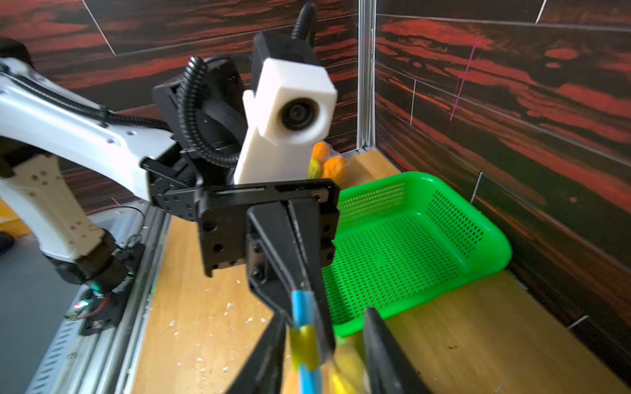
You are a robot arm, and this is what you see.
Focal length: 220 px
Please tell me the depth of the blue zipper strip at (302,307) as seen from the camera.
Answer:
About 102 millimetres.
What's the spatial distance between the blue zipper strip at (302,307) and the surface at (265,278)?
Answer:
About 55 millimetres.
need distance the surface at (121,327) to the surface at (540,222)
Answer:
About 783 millimetres.
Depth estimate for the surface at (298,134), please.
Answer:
About 117 millimetres.
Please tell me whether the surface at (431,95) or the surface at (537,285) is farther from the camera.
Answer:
The surface at (431,95).
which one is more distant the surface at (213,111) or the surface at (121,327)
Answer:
The surface at (121,327).
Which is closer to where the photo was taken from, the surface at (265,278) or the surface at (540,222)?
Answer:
The surface at (265,278).
